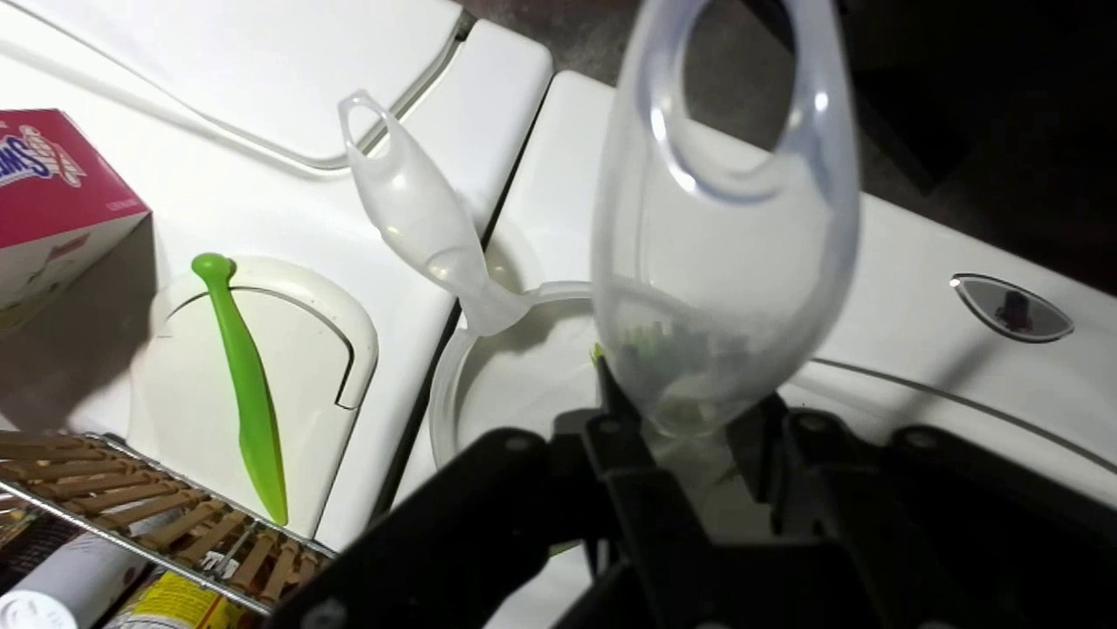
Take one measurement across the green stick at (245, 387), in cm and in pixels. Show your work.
Physical span ≈ 17.5 cm
Opposite edges: (210, 252), (282, 525)
Span in pixels = √((282 - 210)² + (525 - 252)²) = 282 px
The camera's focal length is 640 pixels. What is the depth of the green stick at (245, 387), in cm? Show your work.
Depth = focal length × physical span / span in pixels = 640 × 17.5 / 282 = 39.7 cm
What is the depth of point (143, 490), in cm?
35.5
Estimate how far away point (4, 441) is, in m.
0.339
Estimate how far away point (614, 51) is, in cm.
120.2
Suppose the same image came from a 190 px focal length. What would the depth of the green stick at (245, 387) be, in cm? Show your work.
Depth = focal length × physical span / span in pixels = 190 × 17.5 / 282 = 11.8 cm
